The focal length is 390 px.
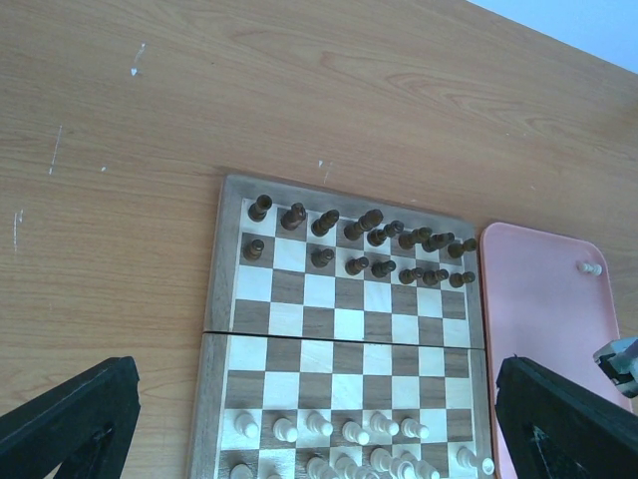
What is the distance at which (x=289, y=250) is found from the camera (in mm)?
362

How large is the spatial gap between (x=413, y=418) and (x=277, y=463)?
0.133 meters

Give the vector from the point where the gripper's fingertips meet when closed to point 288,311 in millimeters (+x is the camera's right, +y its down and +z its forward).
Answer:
(-24, 28, 251)

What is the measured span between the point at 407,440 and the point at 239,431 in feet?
0.512

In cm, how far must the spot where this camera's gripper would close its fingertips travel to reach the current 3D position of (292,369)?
25.1

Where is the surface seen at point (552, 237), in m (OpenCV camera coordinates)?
(0.320, -0.006, 0.520)

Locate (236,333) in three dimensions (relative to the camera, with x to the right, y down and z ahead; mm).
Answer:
(-66, 77, 326)

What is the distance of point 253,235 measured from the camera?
0.354m

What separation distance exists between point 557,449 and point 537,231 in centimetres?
50.2

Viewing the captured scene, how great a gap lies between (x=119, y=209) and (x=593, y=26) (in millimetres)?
778

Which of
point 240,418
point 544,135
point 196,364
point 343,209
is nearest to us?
point 240,418

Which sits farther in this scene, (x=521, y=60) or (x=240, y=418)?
(x=521, y=60)

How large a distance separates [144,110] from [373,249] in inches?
10.28

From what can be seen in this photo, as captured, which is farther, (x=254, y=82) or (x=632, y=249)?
(x=632, y=249)

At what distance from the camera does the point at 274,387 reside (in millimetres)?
324

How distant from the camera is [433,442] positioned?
36.5cm

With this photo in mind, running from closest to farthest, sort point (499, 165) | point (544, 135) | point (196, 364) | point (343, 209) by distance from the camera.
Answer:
point (196, 364) → point (343, 209) → point (499, 165) → point (544, 135)

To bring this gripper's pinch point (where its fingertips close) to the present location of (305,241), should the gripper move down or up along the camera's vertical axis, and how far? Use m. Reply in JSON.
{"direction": "up", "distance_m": 0.034}

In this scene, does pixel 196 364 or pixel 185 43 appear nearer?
pixel 196 364

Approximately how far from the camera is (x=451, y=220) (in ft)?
1.449

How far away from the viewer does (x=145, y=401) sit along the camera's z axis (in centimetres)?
30.9

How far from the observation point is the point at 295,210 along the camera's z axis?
339 mm

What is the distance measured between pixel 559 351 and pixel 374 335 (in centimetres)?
27.6

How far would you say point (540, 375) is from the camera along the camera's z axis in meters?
0.079

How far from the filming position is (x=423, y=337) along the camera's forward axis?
0.389 m

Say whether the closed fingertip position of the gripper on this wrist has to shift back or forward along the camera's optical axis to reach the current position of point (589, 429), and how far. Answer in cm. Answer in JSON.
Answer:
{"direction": "back", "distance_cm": 3.1}

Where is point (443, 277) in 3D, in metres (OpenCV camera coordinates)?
(0.127, 0.036, 0.387)
